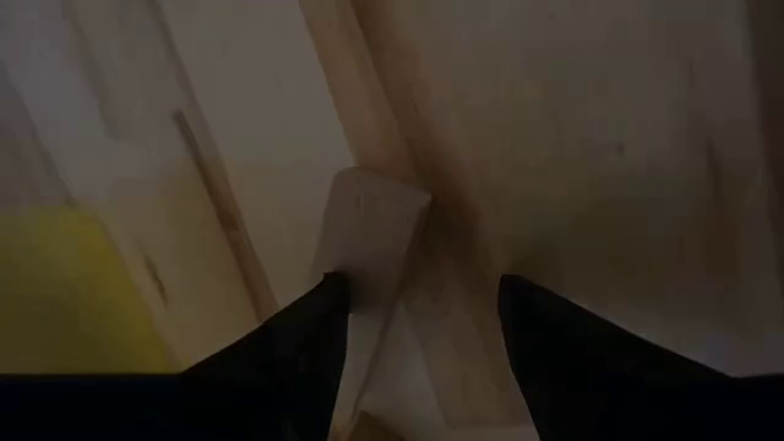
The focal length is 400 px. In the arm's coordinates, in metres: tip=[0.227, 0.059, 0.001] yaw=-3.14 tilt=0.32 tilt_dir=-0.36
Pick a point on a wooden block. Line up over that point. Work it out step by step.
Wooden block: at (374, 212)
Going straight down, the gripper lands at: (436, 283)
Offset right in the image ≈ -0.017 m
Offset up in the image ≈ 0.021 m
Image right, in the arm's axes = (cos(yaw), sin(yaw)) = (cos(-3.14), sin(-3.14)) = (-1.000, -0.002)
Image up, in the arm's axes = (-sin(yaw), cos(yaw)) = (0.002, -1.000)
Move = offset right × image right + offset up × image up = -0.017 × (-1.000, -0.002) + 0.021 × (0.002, -1.000) = (0.017, -0.021) m
New position = tip + move = (0.227, 0.059) + (0.017, -0.021) = (0.244, 0.038) m
Distance to move = √(0.017² + (-0.021)²) = 0.027 m
Lined up before the move (within 0.02 m)? 0.027 ≥ 0.02, so no
